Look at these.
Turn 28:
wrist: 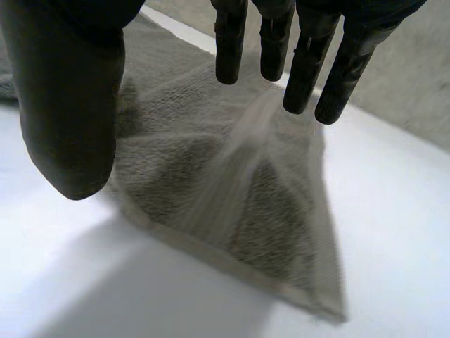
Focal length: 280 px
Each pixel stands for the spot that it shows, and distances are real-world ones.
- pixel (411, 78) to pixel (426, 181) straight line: 24 centimetres
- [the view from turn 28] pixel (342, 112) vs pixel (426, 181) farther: Pixel (342, 112)
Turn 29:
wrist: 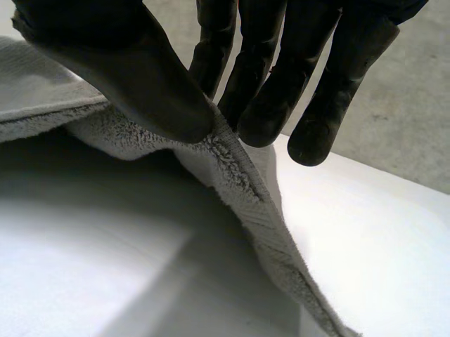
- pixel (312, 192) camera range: 44 centimetres
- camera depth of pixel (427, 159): 59 centimetres
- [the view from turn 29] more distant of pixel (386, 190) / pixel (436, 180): Pixel (436, 180)
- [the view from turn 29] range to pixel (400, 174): 62 centimetres
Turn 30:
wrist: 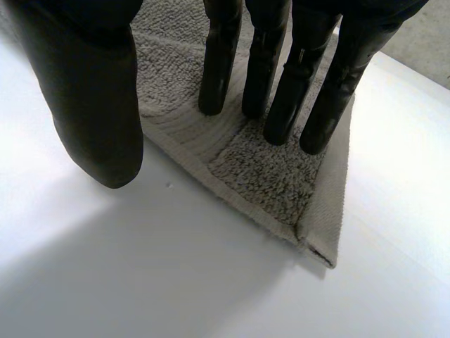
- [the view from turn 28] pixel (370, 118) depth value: 56 centimetres
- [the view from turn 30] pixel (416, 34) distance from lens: 52 centimetres
